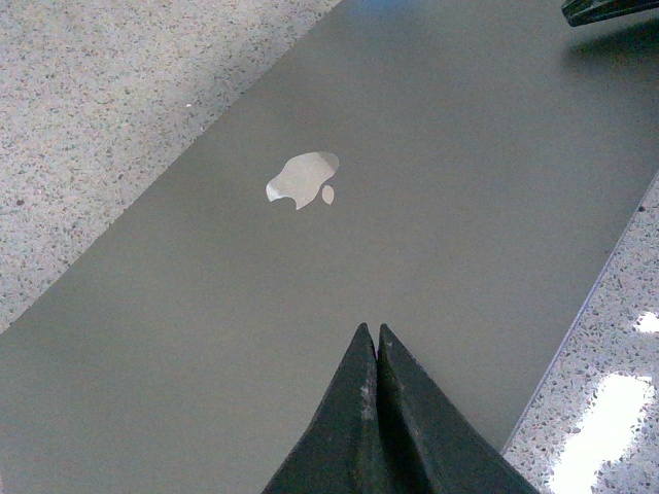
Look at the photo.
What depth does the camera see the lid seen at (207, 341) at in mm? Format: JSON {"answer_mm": 201}
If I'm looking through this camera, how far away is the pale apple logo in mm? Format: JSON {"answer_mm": 234}
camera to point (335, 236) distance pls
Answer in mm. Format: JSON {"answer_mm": 219}
